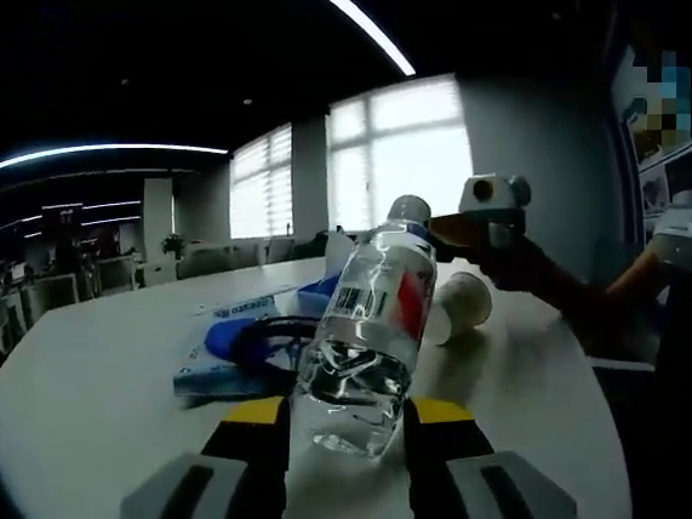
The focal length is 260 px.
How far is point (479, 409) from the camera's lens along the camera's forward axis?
141 millimetres

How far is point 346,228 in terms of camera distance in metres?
2.985

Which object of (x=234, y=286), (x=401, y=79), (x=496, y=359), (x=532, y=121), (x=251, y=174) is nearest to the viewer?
(x=496, y=359)

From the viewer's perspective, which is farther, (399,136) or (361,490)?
(399,136)

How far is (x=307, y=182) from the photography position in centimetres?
321.9

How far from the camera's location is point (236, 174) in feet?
13.715

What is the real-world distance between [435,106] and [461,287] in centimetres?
276.0

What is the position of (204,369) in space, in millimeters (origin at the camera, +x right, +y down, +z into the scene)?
(-115, 85, 169)

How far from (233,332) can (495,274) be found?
301 millimetres

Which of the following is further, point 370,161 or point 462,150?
point 370,161

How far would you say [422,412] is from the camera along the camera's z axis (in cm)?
8.5

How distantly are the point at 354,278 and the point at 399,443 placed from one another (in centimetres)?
10.4

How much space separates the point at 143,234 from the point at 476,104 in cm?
575.8

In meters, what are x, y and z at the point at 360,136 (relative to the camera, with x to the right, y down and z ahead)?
(0.163, -1.475, 2.818)

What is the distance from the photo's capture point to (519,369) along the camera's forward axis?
181mm

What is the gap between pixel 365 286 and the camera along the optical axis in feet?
0.380

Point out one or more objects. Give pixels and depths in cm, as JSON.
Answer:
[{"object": "bottle", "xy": [367, 337], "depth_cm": 10.0}]

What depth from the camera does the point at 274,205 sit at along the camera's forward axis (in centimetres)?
361.4
